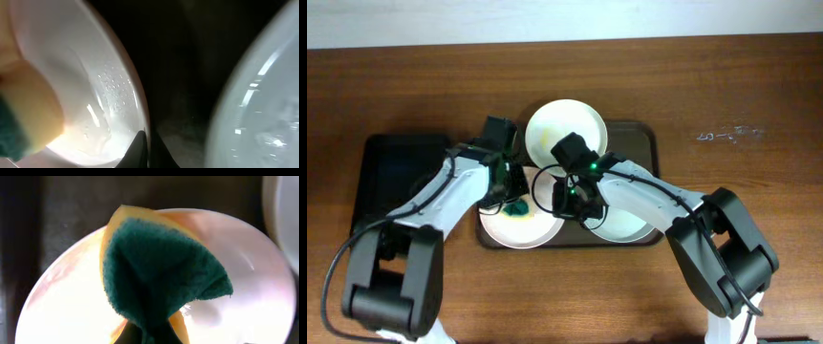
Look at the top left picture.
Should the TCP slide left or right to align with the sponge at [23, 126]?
left
